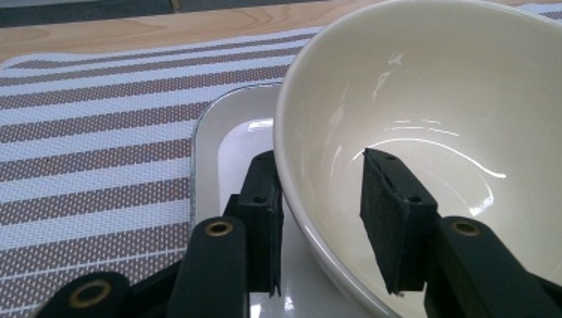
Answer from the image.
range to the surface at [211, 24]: 252 mm
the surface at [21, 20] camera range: 1128 mm
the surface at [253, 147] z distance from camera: 164 mm
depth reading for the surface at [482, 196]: 134 mm
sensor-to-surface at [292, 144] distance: 82 mm
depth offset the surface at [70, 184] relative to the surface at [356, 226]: 27 mm
